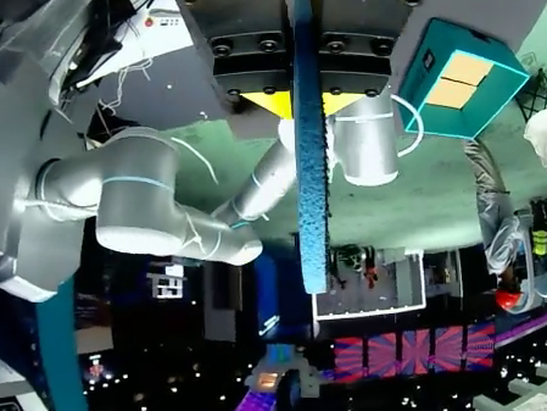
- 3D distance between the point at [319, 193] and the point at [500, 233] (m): 2.41
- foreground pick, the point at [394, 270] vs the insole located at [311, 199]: insole located at [311, 199]
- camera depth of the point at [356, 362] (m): 5.77
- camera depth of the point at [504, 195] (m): 1.67
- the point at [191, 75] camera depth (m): 1.52
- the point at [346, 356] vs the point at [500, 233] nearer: point at [500, 233]
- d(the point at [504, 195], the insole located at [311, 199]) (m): 2.65
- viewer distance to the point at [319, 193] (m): 0.07
